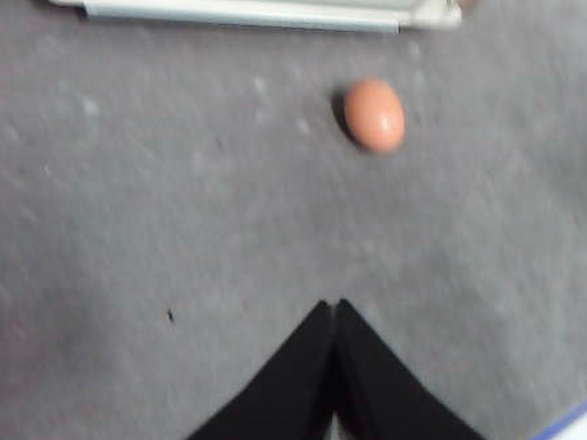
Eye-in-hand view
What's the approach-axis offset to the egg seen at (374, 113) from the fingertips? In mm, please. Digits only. 328
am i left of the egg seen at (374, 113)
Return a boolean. True
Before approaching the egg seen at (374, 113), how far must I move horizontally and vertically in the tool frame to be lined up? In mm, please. right 28, down 44
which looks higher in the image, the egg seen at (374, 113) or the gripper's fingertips The egg seen at (374, 113)
